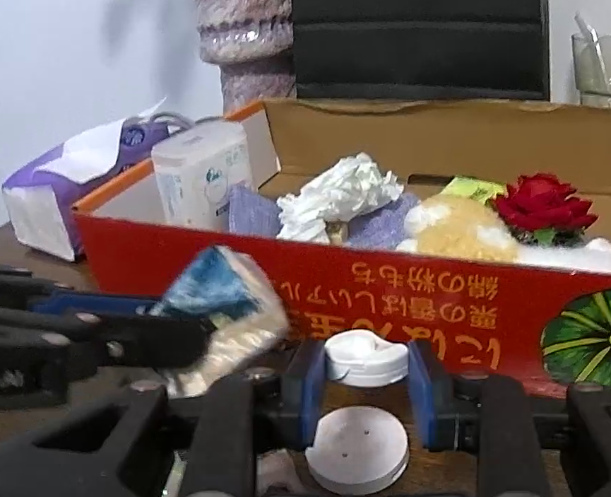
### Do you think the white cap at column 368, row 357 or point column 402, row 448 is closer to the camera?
The white cap at column 368, row 357

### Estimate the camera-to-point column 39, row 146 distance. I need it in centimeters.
110.0 centimetres

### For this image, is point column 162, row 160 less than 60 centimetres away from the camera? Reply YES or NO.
YES

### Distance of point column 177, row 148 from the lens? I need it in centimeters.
32.3 centimetres

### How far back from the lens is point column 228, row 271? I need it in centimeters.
19.0 centimetres

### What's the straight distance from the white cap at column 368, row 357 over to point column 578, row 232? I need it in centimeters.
18.1 centimetres

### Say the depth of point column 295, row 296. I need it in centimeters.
23.2 centimetres

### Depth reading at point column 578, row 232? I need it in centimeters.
25.6 centimetres

